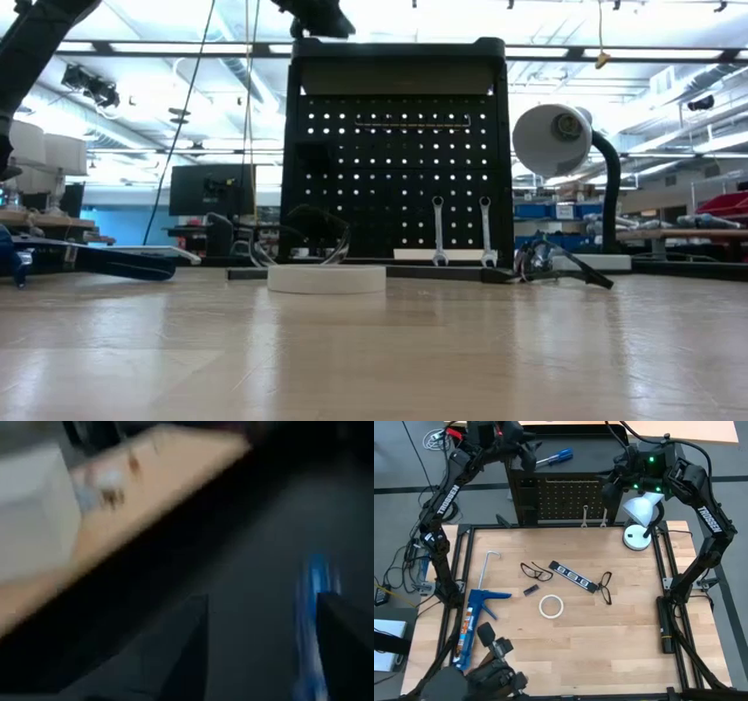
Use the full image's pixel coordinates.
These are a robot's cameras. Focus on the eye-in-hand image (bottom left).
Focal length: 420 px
pixel (x=137, y=430) camera distance: 133.7 inches.
lens-to-pixel (x=154, y=669) distance: 2.6 inches.
distance from pixel (x=167, y=582) to pixel (x=123, y=486): 45.8 inches.
depth at pixel (x=37, y=681): 9.0 inches.
camera depth of pixel (x=167, y=582): 10.8 inches.
nearest to cam (pixel (x=114, y=501)|pixel (x=64, y=594)): Pixel (x=64, y=594).
pixel (x=123, y=486) depth (from camera): 54.7 inches.
